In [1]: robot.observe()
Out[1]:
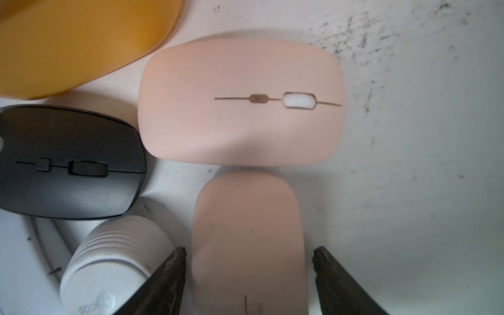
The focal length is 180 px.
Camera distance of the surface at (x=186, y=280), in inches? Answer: 4.1 inches
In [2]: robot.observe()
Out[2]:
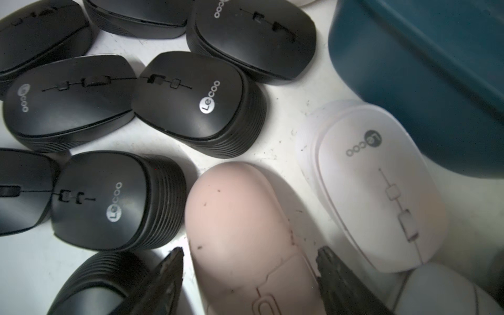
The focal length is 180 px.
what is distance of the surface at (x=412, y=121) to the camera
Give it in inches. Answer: 3.8 inches
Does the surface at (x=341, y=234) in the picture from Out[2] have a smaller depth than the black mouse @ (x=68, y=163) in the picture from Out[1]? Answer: no
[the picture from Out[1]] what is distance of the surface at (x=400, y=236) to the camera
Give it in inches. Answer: 3.7 inches
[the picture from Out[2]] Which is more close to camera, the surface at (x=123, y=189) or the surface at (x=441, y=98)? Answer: the surface at (x=441, y=98)
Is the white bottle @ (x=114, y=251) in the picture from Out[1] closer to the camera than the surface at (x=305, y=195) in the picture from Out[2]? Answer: yes
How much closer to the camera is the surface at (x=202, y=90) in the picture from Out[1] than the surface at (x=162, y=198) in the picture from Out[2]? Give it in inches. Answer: 0.9 inches
